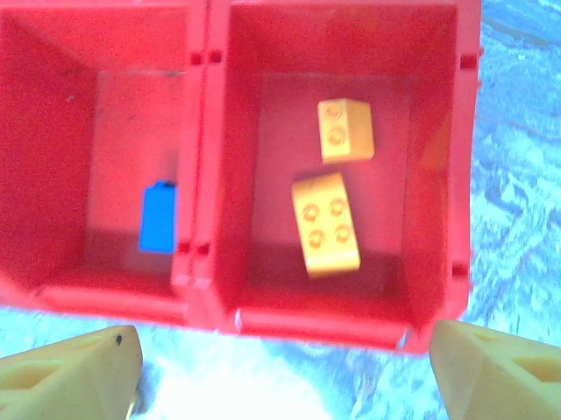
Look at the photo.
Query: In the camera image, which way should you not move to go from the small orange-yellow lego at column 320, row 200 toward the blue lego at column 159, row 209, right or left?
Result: Right.
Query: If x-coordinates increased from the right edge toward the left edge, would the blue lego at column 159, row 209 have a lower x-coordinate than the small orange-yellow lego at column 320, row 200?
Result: No.
